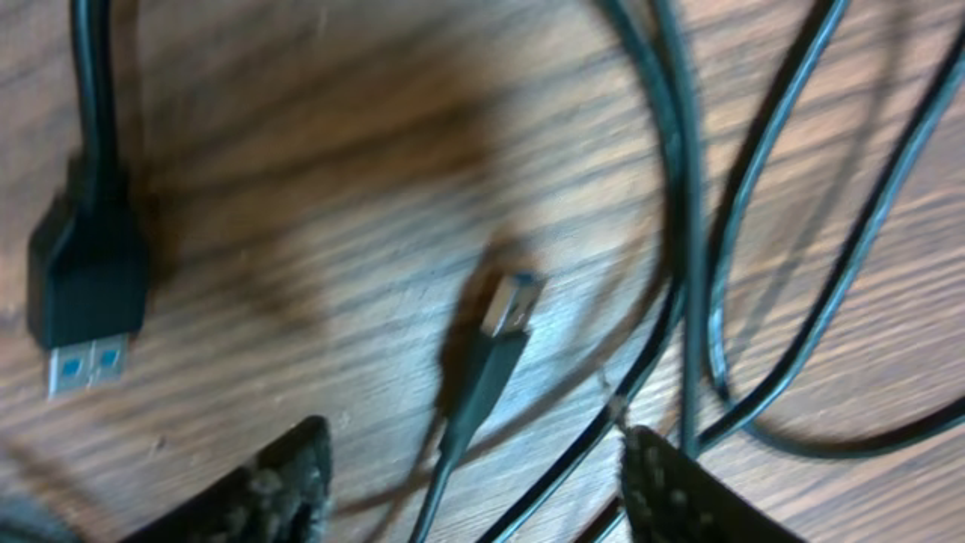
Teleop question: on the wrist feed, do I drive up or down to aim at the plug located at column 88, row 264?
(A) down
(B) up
(B) up
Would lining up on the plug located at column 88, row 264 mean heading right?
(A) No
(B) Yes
(A) No
